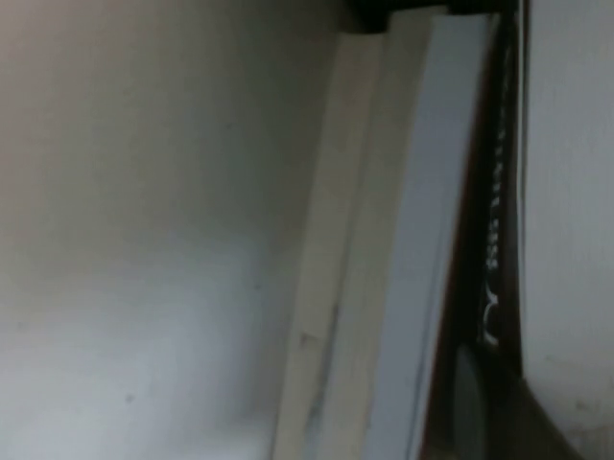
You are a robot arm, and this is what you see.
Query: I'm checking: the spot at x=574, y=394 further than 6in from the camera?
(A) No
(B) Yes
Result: (A)
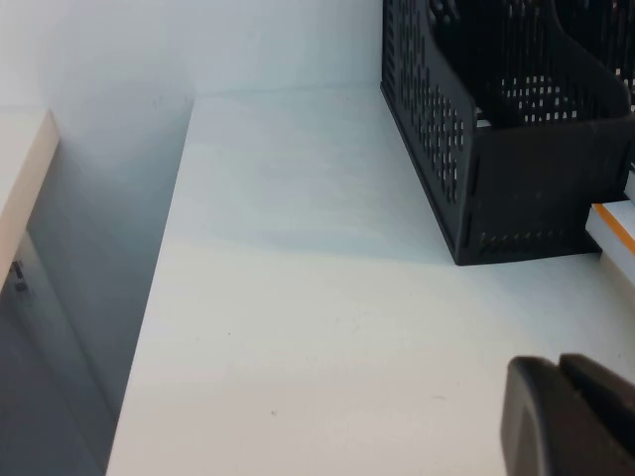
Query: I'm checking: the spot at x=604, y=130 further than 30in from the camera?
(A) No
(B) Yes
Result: (A)
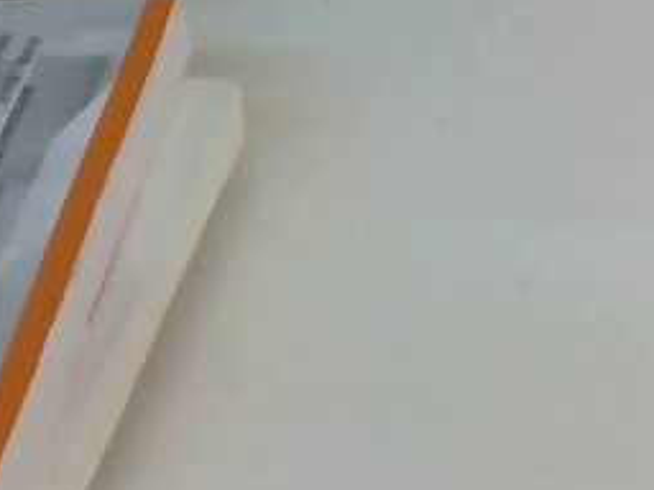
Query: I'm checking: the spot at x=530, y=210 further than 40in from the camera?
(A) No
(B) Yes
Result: (A)
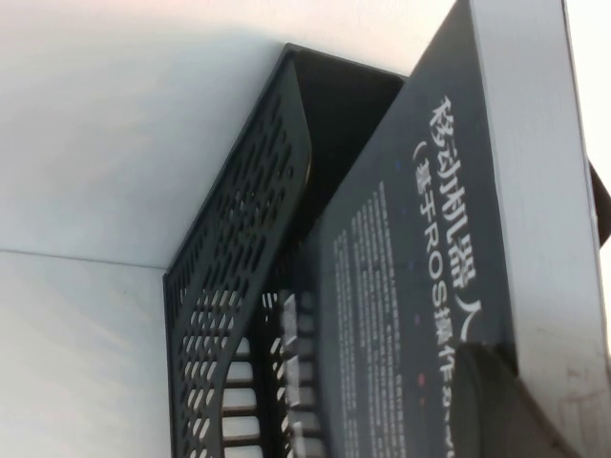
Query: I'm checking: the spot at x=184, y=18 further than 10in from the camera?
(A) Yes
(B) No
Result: (A)
